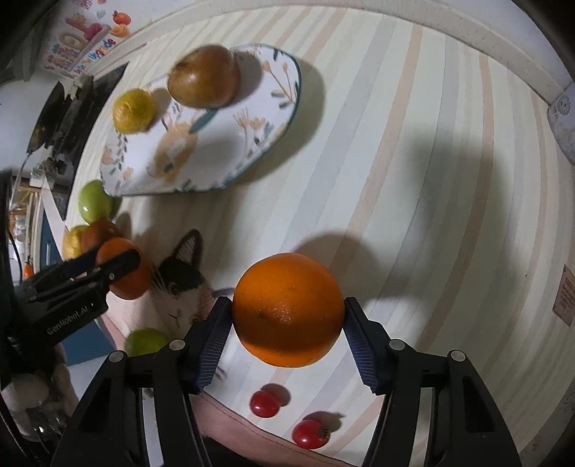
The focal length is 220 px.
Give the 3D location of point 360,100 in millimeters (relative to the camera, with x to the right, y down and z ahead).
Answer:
(60, -116, 144)

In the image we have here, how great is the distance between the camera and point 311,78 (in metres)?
0.157

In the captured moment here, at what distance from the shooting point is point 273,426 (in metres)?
0.157

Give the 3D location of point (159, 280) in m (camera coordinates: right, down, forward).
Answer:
(-0.129, 0.036, 0.197)

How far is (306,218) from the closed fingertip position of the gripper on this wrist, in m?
0.062

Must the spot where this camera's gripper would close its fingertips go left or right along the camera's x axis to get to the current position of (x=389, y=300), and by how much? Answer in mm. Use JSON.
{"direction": "right", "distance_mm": 69}

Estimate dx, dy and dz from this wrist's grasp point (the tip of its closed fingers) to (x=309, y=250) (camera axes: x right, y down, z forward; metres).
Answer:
(0.015, -0.032, 0.025)

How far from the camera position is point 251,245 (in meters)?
0.167

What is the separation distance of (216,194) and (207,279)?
73 millimetres

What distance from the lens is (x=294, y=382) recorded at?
0.505 feet

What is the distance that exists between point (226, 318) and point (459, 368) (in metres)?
0.107

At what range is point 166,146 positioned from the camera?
0.630ft

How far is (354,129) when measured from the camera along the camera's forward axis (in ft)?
0.480

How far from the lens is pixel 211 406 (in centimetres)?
17.8

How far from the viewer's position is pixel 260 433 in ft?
0.527

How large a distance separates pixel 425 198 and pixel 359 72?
124 mm

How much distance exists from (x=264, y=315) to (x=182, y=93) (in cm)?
17.3

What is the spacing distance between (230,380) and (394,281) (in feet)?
0.533

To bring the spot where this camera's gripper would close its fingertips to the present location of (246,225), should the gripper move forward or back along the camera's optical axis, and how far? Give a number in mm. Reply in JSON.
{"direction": "forward", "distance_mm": 40}

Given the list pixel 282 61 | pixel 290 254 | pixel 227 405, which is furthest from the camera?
pixel 227 405

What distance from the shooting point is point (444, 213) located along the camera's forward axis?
127 mm

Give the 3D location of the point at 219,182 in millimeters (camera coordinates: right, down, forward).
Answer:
(-47, -44, 148)

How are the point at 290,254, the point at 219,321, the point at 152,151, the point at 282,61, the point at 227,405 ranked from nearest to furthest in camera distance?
the point at 219,321 → the point at 290,254 → the point at 282,61 → the point at 227,405 → the point at 152,151

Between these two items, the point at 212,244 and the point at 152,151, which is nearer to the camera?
the point at 212,244

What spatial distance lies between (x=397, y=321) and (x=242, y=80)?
0.243m

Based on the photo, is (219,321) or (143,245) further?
(143,245)

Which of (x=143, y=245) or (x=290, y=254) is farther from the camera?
(x=143, y=245)
